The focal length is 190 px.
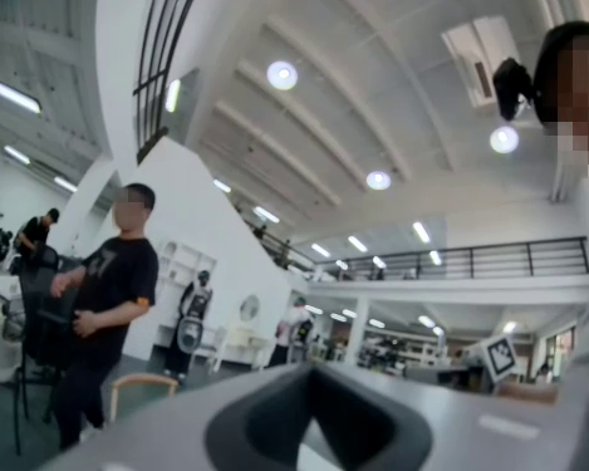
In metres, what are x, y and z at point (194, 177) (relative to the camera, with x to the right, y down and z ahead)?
(-1.930, -1.160, 3.489)

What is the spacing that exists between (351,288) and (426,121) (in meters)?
4.80

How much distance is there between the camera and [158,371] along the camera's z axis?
5.890 ft

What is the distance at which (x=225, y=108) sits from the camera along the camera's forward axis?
523.8 cm

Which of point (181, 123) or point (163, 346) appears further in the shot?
point (181, 123)

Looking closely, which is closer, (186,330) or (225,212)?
(186,330)

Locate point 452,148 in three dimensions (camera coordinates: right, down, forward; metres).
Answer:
(3.917, -2.402, 3.827)

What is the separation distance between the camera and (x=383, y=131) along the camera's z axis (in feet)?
14.65

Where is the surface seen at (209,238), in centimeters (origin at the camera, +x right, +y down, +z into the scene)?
(-159.3, 1.4, 342.4)

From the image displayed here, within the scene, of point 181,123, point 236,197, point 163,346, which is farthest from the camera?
point 236,197

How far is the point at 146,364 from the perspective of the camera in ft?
5.89

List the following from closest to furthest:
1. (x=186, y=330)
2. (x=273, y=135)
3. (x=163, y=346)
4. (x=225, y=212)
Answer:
(x=186, y=330) < (x=163, y=346) < (x=225, y=212) < (x=273, y=135)

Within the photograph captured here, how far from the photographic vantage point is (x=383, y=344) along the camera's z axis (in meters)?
3.68

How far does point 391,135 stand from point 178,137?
5.83 meters

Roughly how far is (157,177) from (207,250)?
5.357 ft

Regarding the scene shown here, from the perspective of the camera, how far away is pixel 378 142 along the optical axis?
496.0 cm

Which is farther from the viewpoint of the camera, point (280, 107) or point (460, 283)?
point (280, 107)

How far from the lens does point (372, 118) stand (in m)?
4.24

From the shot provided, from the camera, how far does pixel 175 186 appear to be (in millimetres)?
3240

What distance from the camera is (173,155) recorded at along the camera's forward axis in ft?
10.92

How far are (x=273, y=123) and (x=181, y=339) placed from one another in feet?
19.48

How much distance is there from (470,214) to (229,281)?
562.4 cm

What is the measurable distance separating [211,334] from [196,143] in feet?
19.98
